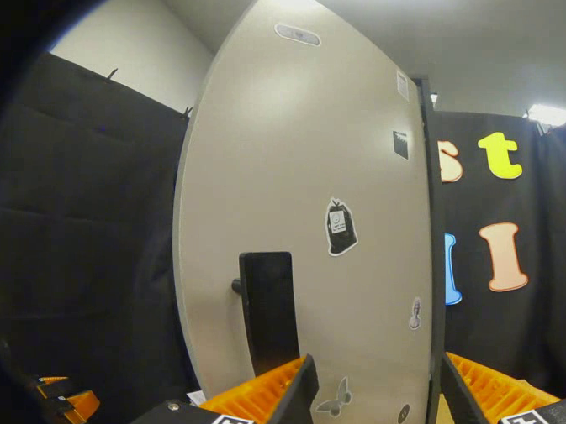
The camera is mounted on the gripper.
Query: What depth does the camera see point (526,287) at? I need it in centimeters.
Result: Maybe 60.3 centimeters.
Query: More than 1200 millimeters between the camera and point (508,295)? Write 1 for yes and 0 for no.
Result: 0
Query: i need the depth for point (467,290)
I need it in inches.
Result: 27.6 inches or so.
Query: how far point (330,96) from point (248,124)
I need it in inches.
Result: Close to 4.2 inches.
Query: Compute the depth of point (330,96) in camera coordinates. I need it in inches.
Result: The camera is 9.5 inches from point (330,96).
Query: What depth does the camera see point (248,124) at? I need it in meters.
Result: About 0.183 meters.
